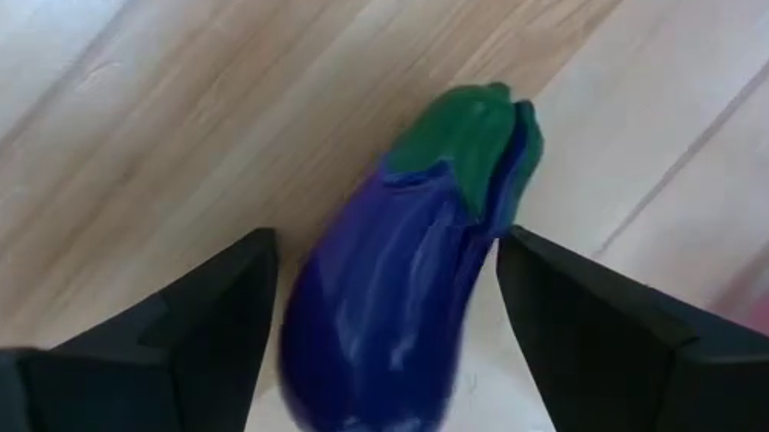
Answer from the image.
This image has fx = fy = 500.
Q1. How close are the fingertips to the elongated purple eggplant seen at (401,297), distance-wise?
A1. 2.0 centimeters

